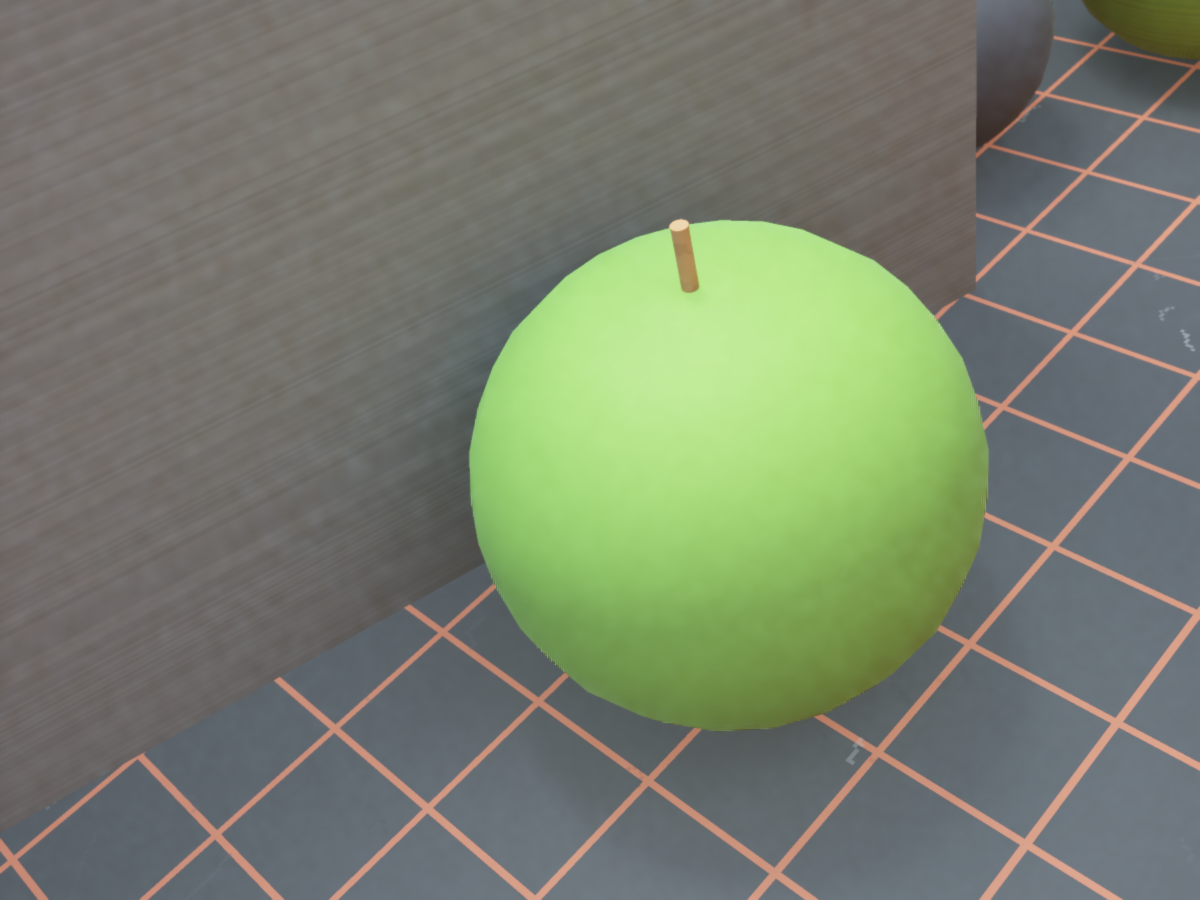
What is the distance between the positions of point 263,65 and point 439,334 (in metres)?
0.054

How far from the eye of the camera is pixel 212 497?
0.210 m

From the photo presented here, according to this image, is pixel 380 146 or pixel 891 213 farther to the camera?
pixel 891 213

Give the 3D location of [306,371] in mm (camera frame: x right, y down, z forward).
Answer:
(-46, -12, 206)

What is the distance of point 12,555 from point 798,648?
11.7 centimetres

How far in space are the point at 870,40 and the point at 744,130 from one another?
0.028 m

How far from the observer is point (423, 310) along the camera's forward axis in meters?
0.211

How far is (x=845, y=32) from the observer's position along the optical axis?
0.223 metres

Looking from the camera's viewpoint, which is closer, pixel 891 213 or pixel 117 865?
pixel 117 865

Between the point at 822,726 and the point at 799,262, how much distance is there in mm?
75

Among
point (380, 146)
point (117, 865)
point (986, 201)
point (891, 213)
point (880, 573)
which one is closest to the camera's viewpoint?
point (880, 573)

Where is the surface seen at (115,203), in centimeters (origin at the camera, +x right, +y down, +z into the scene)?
(-6.5, -3.3, 17.6)

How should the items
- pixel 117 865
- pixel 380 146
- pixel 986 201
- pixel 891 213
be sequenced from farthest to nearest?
pixel 986 201 > pixel 891 213 > pixel 117 865 > pixel 380 146

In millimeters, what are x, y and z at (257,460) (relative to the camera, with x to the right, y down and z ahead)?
(-55, 2, 210)

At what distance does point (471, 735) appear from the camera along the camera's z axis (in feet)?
0.724

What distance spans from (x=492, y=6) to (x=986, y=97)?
0.136 m

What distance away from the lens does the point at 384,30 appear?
0.182 metres

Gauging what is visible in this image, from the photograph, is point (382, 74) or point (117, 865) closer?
point (382, 74)

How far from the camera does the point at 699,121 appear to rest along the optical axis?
0.218 meters

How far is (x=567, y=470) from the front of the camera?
6.77 inches

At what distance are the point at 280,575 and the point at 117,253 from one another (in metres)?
0.067

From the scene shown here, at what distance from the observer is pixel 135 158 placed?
0.175 meters

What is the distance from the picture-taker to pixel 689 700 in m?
0.179
